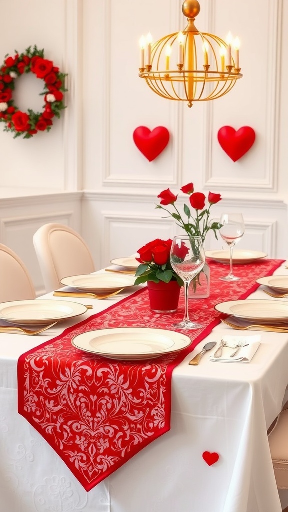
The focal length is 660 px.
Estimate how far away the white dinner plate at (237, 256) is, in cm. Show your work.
Edge pixels: (206, 257), (267, 256)
Real span ~ 26.1 cm
Span in the image = sqrt((267 - 206)**2 + (257 - 256)**2) = 61 px
Distance from the camera = focal length * real span / span in the image = 660 * 26.1 / 61 = 282.4 cm
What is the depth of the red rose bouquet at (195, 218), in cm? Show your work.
Edge pixels: (158, 198), (221, 198)
Real span ~ 19.9 cm
Span in the image = 221 - 158 = 63 px
Distance from the camera = focal length * real span / span in the image = 660 * 19.9 / 63 = 208.5 cm
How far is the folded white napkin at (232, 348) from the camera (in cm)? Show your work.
Edge pixels: (210, 359), (260, 336)
Real span ~ 12.8 cm
Span in the image = sqrt((260 - 210)**2 + (359 - 336)**2) = 55 px
Distance from the camera = focal length * real span / span in the image = 660 * 12.8 / 55 = 153.6 cm
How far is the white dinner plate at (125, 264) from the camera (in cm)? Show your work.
Edge pixels: (111, 264), (139, 264)
Real span ~ 11.1 cm
Span in the image = 139 - 111 = 28 px
Distance from the camera = focal length * real span / span in the image = 660 * 11.1 / 28 = 261.6 cm
